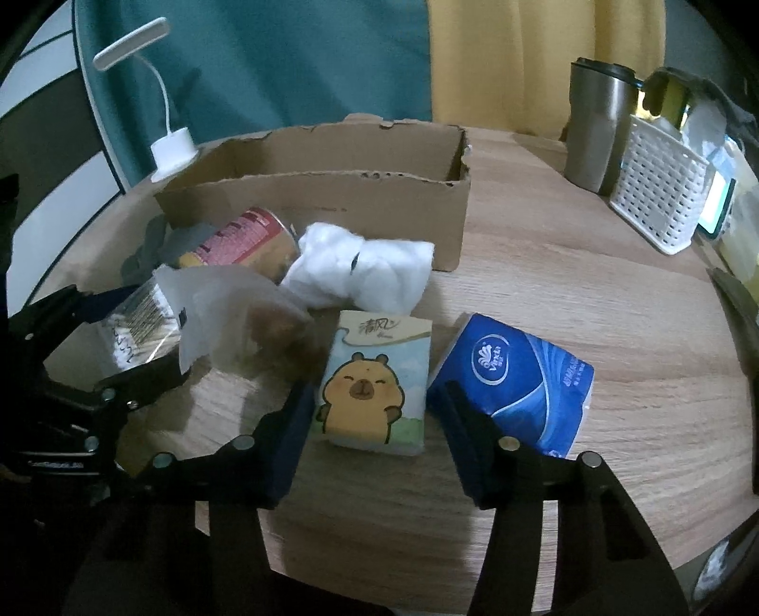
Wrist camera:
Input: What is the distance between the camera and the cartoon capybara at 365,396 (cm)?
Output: 11.4 centimeters.
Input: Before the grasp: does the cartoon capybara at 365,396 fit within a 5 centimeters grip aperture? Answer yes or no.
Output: Yes.
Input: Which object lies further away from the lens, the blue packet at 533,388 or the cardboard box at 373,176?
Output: The cardboard box.
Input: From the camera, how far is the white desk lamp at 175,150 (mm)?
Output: 413 millimeters.
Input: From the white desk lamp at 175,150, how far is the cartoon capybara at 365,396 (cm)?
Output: 60.4 centimeters.
